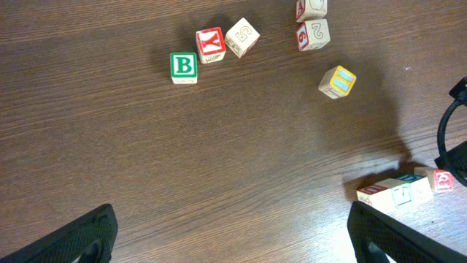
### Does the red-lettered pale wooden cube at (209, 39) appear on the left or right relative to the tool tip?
I'm going with left.

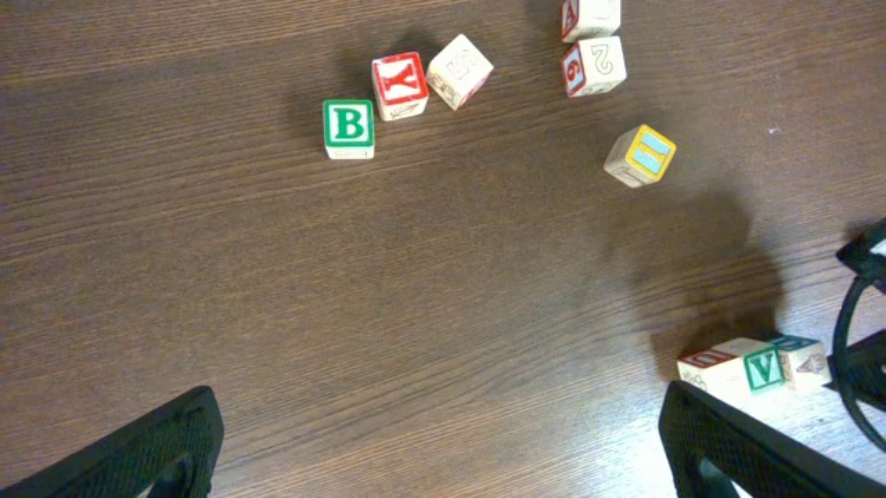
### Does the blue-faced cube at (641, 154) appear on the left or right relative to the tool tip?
I'm going with right.

